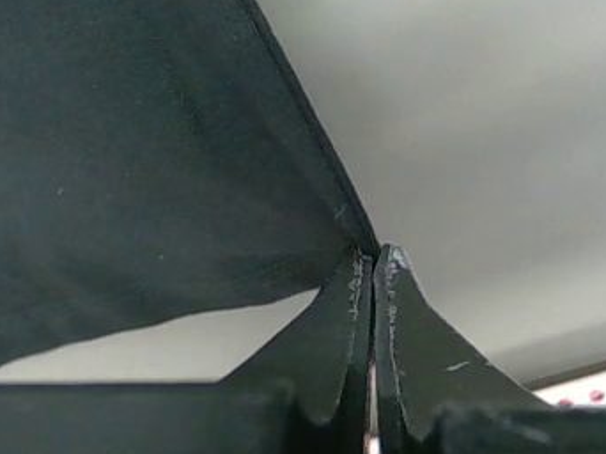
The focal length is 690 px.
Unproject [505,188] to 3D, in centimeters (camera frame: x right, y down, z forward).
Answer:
(6.0, -1.1, 20.2)

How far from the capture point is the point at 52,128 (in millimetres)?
205

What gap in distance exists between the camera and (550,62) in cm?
17.7

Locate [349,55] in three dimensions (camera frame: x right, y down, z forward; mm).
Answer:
(13, -46, 182)

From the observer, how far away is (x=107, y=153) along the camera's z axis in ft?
0.678

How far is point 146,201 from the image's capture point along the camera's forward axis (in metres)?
0.213

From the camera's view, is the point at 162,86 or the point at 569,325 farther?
the point at 569,325

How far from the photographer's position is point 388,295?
0.115m

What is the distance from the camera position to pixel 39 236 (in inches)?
8.98

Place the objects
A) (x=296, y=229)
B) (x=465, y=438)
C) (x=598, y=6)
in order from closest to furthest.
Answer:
(x=465, y=438) → (x=598, y=6) → (x=296, y=229)

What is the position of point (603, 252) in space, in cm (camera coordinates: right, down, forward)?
(9.5, 0.8, 21.3)

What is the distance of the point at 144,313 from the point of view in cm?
24.8

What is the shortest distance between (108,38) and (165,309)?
98 millimetres

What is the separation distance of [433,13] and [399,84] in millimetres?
22

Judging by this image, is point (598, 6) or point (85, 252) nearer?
point (598, 6)

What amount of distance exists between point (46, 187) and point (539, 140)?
0.483 ft

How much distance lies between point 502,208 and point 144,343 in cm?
13.8

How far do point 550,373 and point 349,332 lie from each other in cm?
17.2

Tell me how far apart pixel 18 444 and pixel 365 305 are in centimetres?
7.9

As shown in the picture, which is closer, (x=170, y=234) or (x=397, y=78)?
(x=397, y=78)

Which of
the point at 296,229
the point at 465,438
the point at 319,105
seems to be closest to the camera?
the point at 465,438

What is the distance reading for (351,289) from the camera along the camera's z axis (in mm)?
119

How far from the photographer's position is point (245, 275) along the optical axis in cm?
22.8
